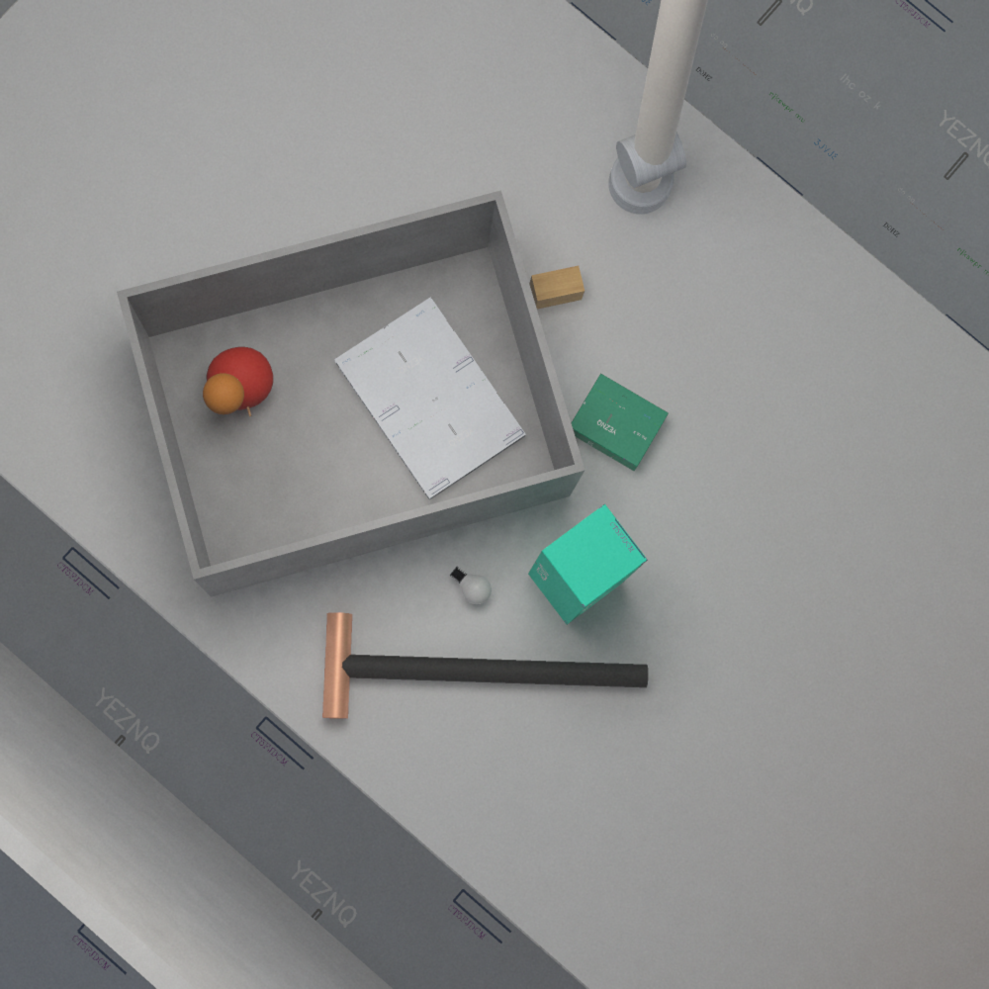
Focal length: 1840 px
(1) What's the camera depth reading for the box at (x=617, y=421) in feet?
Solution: ~7 feet
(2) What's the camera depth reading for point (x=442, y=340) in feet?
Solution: ~7 feet
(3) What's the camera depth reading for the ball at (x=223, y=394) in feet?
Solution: ~6 feet
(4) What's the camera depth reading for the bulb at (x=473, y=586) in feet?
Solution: ~6 feet
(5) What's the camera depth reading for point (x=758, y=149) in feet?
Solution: ~10 feet
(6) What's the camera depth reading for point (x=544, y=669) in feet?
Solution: ~6 feet
